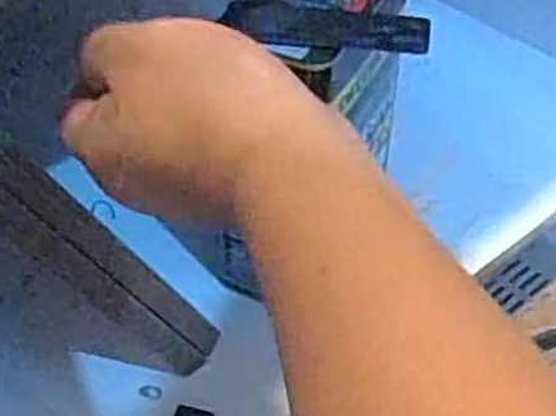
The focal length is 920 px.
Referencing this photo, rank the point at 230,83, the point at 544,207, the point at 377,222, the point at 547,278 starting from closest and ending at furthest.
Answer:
1. the point at 377,222
2. the point at 230,83
3. the point at 544,207
4. the point at 547,278

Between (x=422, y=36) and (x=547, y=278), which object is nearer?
(x=422, y=36)

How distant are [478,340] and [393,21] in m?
0.41

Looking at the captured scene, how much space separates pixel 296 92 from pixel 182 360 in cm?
44.8

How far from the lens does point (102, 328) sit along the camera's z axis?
719 mm

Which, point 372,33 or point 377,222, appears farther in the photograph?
point 372,33

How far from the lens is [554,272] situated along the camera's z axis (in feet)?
3.40

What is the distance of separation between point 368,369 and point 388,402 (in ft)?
0.04

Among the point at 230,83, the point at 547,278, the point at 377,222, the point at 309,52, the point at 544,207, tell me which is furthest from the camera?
the point at 547,278

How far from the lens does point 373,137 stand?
29.30 inches

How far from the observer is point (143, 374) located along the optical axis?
71.7cm

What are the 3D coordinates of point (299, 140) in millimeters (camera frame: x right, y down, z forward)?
(7, -21, 286)

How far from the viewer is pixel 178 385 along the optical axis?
707 mm

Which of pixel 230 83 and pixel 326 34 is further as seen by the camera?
pixel 326 34

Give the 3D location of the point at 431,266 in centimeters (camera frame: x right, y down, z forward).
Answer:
(4.3, 1.6, 26.0)

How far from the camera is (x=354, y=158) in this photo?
28.8cm

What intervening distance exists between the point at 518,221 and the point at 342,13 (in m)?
0.31

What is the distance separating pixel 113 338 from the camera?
722 millimetres

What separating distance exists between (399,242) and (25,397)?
0.49 metres

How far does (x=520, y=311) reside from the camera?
100.6 centimetres

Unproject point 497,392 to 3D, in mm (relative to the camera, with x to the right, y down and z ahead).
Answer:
(53, 45, 224)

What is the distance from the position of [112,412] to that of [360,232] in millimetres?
478

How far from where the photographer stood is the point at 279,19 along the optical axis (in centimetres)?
61.2
